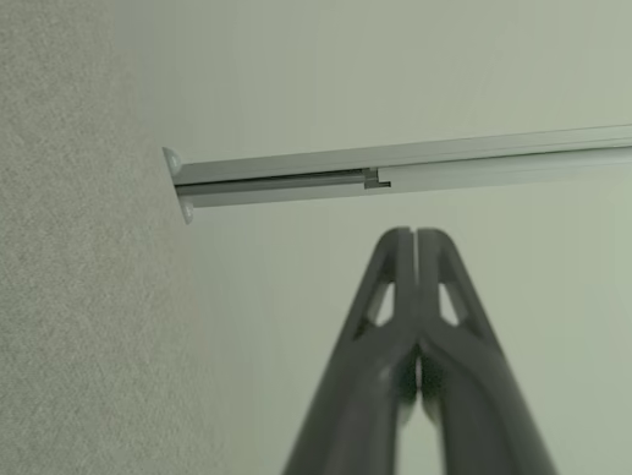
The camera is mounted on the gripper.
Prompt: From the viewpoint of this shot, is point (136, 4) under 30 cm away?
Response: No

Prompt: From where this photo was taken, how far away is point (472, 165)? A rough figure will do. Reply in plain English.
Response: 75 cm.

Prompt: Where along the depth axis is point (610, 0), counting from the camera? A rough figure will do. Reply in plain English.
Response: Roughly 62 cm.

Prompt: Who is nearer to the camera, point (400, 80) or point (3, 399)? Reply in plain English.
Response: Point (3, 399) is closer.

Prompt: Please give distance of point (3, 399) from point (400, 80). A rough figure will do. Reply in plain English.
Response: 57 cm

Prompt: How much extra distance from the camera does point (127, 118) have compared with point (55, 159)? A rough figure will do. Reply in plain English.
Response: Depth difference is 9 cm.

